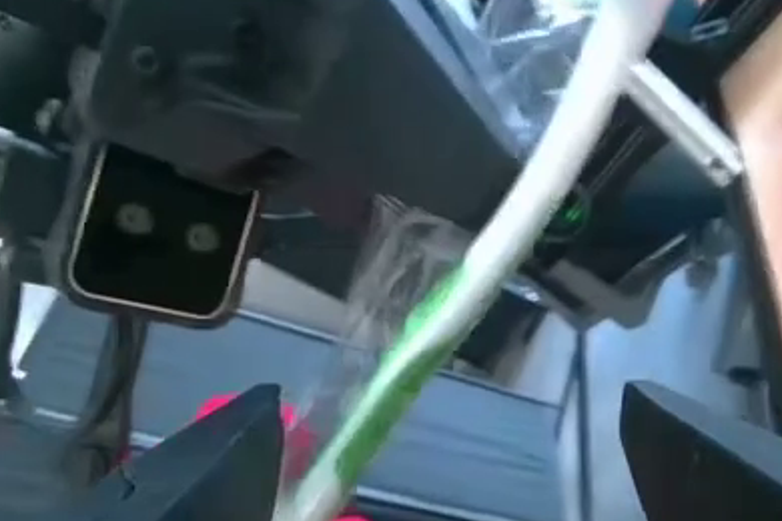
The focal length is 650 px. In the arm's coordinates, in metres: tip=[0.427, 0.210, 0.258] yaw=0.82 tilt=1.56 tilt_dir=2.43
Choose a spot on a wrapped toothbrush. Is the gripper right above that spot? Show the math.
Wrapped toothbrush: at (440, 337)
Going straight down, the gripper lands at: (464, 403)
Gap right in the image ≈ 0.017 m (measured in the arm's xy plane; from this camera angle, the point appears left of the landing spot)
Gap up in the image ≈ -0.013 m (measured in the arm's xy plane; from this camera angle, the point appears above the landing spot)
Image right, in the arm's axes = (cos(yaw), sin(yaw)) = (cos(0.82), sin(0.82)) = (0.682, 0.731)
Image up, in the arm's axes = (-sin(yaw), cos(yaw)) = (-0.731, 0.682)
Move = gap right · image right + gap up · image up = 0.017 · (0.682, 0.731) + (-0.013) · (-0.731, 0.682) = (0.021, 0.004) m
Target = tip + move = (0.427, 0.210) + (0.021, 0.004) = (0.448, 0.214) m
Length of the move = √(0.021² + 0.004²) = 0.021 m
Lined up (within 0.02 m)? 0.021 ≥ 0.02, so no
